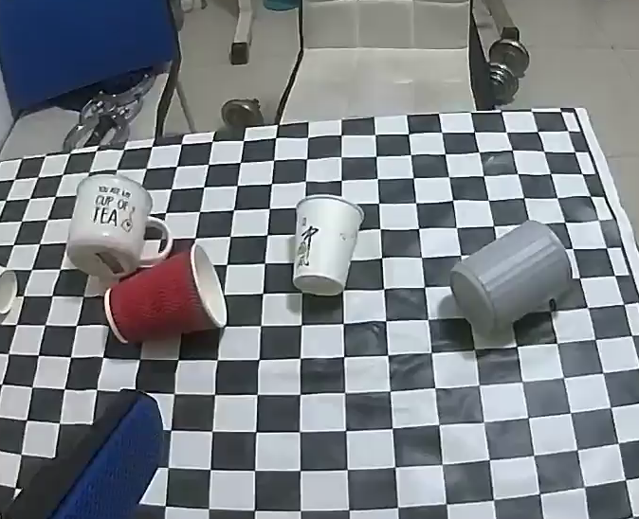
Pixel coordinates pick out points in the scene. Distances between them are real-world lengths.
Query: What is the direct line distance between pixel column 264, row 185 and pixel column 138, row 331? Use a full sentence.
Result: A string stretched from pixel column 264, row 185 to pixel column 138, row 331 would measure 25.2 centimeters.
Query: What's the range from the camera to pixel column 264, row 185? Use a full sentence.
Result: The depth of pixel column 264, row 185 is 73.2 centimeters.
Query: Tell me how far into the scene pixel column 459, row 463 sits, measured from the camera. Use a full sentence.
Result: Looking through the camera, pixel column 459, row 463 is about 52.1 centimeters away.
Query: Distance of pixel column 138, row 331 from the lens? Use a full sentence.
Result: Seen from the camera, pixel column 138, row 331 lies at a depth of 58.6 centimeters.
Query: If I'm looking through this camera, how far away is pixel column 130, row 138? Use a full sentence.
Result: Judging by eye, pixel column 130, row 138 is 125.9 centimeters from the camera.
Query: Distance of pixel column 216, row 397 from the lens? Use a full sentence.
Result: The distance between the lens and pixel column 216, row 397 is 58.2 centimeters.
